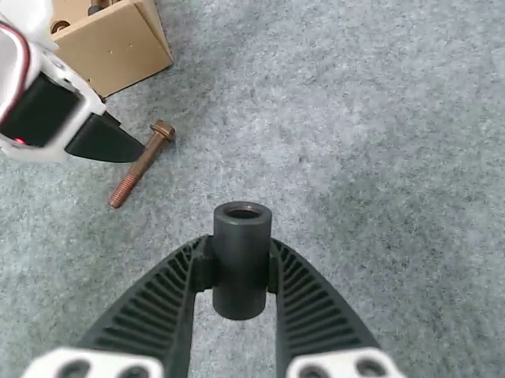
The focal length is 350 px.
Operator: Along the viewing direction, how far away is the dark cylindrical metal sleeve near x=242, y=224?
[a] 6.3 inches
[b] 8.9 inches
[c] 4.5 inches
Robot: c
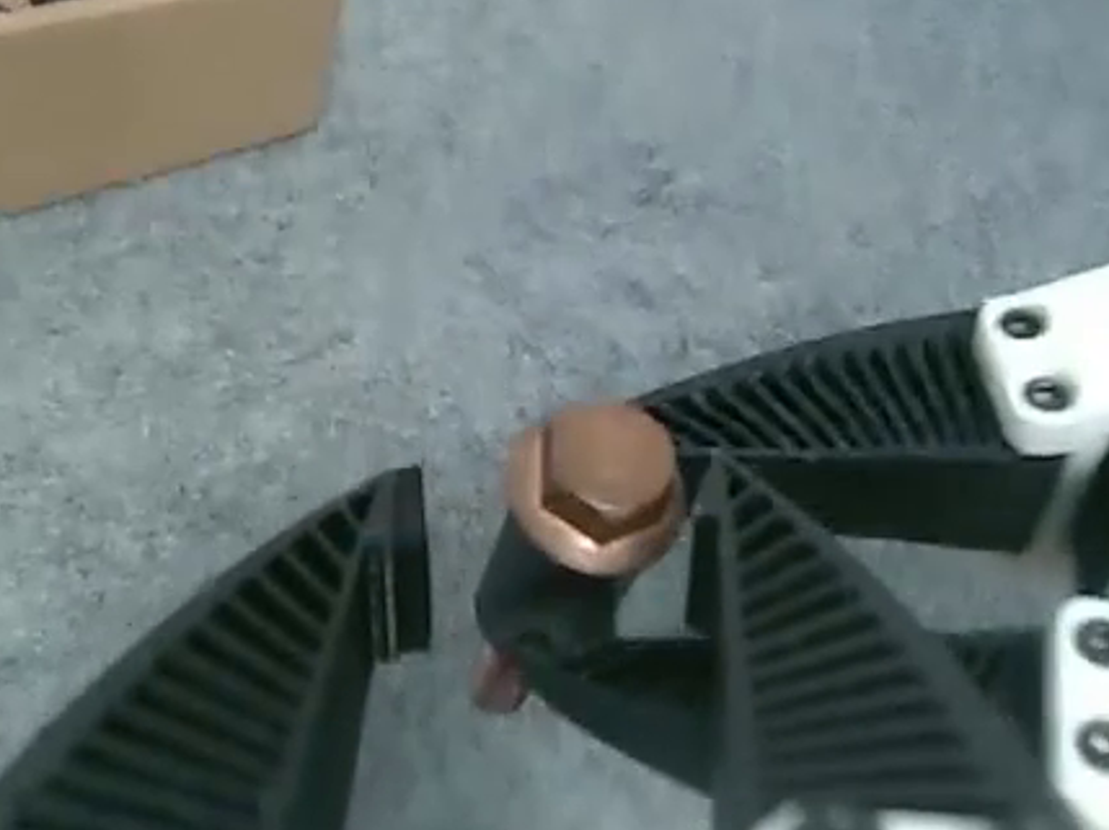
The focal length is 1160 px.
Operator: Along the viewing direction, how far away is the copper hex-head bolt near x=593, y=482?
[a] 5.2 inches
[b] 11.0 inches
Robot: a
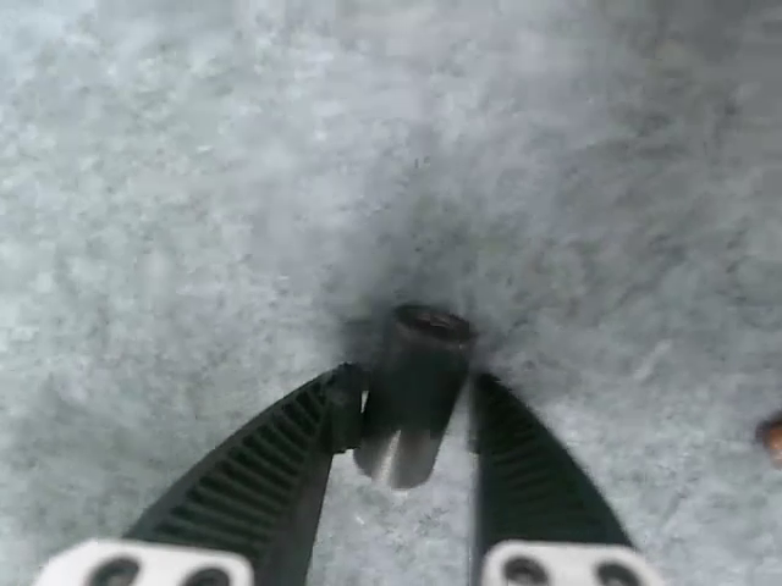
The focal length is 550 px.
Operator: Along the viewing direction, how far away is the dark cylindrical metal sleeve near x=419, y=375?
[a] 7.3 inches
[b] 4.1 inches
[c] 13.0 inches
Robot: b
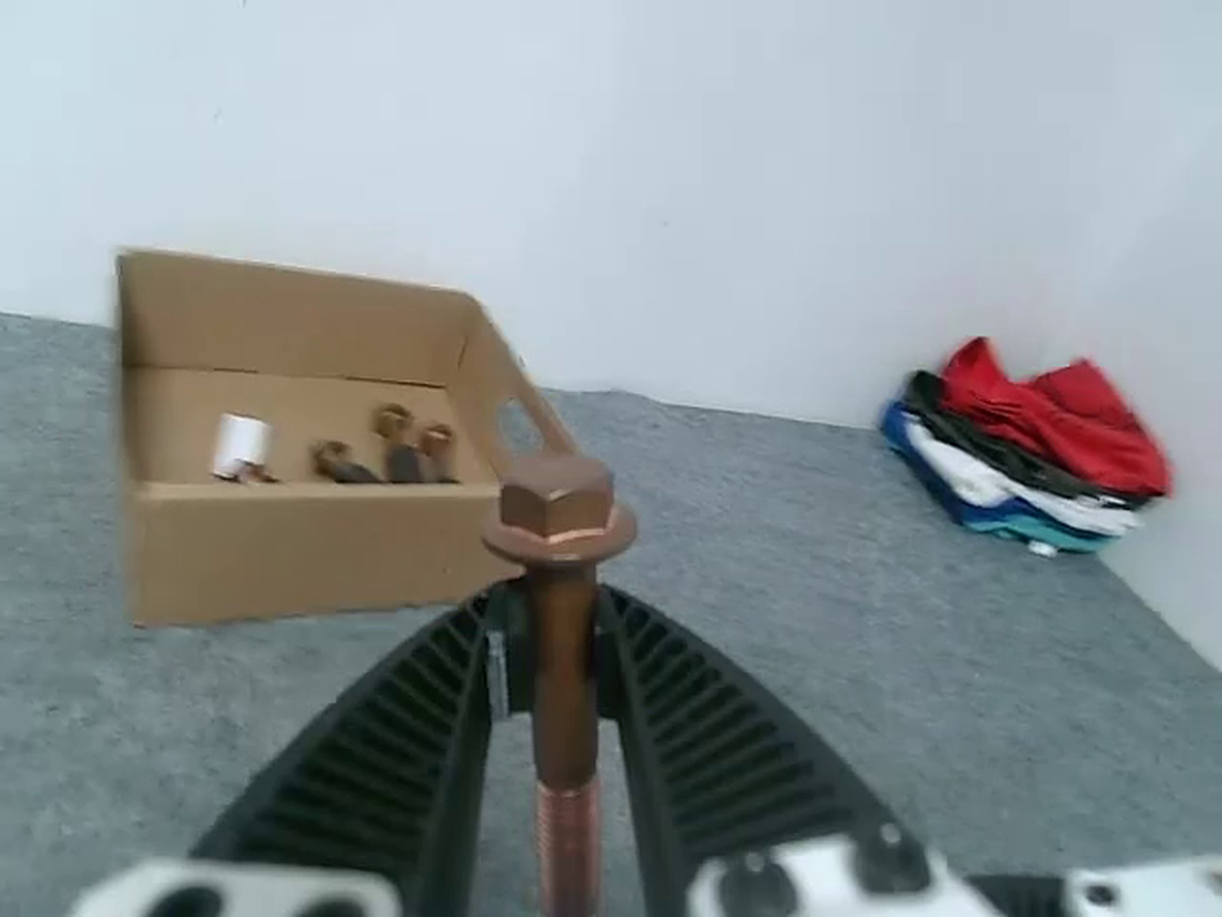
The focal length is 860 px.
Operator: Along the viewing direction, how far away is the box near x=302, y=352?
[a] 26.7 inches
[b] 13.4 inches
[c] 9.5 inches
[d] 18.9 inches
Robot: d
